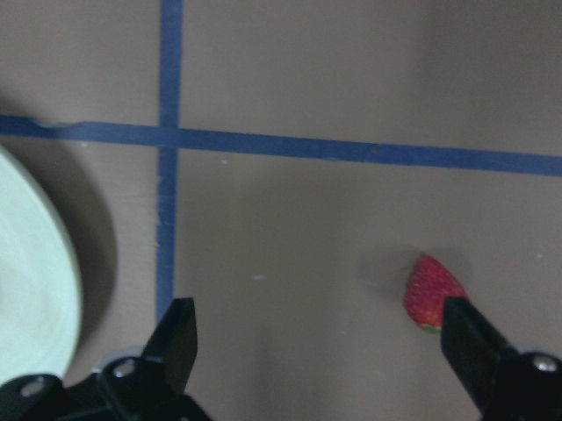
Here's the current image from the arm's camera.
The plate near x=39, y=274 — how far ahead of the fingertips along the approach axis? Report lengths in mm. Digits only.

46

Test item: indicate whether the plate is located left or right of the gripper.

left

